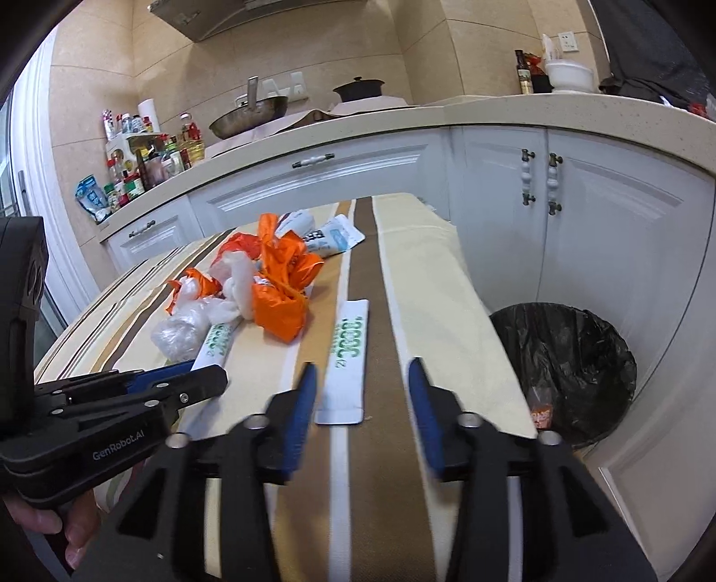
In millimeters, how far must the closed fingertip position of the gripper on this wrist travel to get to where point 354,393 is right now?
11

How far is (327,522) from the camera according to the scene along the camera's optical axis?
81 mm

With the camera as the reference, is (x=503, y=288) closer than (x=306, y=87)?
Yes

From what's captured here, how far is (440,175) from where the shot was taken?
0.759 metres

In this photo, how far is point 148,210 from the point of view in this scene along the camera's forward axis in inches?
24.65

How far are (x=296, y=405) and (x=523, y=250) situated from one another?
0.635 meters

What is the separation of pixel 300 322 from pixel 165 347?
0.112 m

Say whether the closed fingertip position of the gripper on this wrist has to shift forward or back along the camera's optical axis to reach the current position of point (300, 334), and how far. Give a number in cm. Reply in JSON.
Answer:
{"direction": "forward", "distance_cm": 5.4}

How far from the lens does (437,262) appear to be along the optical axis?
228 millimetres

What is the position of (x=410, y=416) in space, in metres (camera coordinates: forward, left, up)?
(0.117, -0.022, -0.053)

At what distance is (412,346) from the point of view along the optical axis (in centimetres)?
15.4

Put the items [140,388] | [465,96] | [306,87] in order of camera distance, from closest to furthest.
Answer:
1. [140,388]
2. [465,96]
3. [306,87]

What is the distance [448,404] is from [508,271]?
68.0 cm

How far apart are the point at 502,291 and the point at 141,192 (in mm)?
1189

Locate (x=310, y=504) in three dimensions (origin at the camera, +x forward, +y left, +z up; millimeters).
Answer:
(88, 21, -83)

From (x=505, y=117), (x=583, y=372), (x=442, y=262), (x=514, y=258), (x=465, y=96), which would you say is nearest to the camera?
(x=442, y=262)

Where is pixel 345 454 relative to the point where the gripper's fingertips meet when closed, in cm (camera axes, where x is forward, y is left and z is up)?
(-2.2, 0.8, -3.0)

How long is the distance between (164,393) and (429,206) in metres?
0.841

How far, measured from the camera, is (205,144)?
0.864 m

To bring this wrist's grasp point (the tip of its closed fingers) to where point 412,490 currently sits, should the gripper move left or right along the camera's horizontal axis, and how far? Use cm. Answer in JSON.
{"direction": "right", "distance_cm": 1.9}

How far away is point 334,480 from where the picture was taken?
9.7 centimetres

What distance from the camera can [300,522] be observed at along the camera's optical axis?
81 millimetres

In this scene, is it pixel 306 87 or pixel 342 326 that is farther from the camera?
pixel 306 87

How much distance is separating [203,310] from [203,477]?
0.154 m

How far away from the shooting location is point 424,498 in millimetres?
83

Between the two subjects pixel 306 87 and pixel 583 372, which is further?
pixel 306 87

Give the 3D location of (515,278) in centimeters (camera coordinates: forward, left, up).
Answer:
(62.6, -39.3, 5.9)
